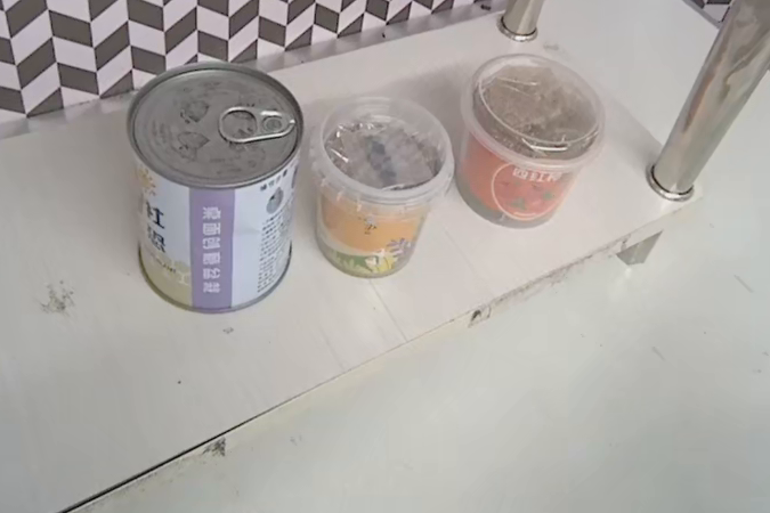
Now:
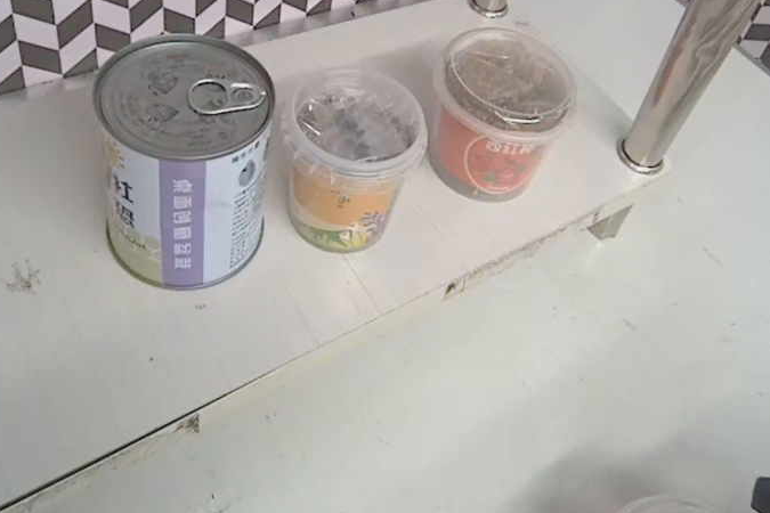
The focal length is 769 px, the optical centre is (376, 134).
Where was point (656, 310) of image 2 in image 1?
[687, 339]
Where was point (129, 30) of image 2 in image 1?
[164, 52]
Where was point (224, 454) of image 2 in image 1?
[250, 477]
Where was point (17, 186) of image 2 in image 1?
[52, 208]
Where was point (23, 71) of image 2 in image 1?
[61, 92]
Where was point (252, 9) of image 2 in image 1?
[284, 31]
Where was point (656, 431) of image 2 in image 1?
[686, 463]
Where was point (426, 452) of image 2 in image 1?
[451, 479]
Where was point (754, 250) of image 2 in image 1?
out of view
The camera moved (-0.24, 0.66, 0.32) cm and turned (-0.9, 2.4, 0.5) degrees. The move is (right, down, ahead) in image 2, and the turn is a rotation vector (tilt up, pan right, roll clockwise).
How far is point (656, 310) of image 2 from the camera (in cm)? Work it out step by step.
In image 1: (687, 339)
Lens distortion: small, but non-square pixels can throw off triangulation
Depth ≈ 49.1 cm
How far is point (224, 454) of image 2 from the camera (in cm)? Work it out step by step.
In image 1: (250, 477)
Lens distortion: small, but non-square pixels can throw off triangulation
Depth ≈ 37.4 cm
